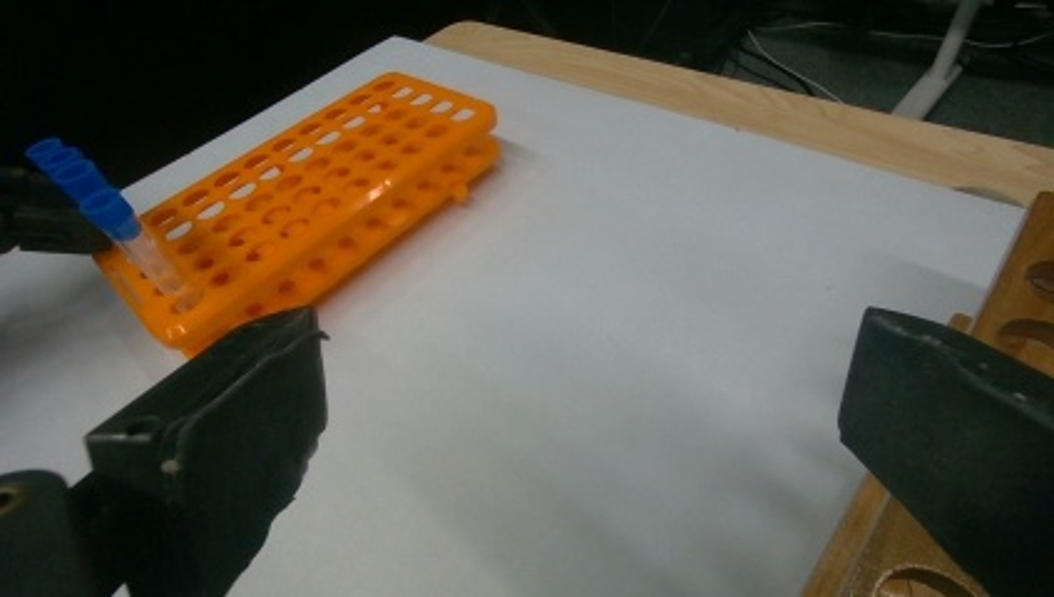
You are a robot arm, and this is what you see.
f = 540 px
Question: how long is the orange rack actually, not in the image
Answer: 9.4 inches

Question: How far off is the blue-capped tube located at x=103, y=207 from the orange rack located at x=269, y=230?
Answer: 3.4 inches

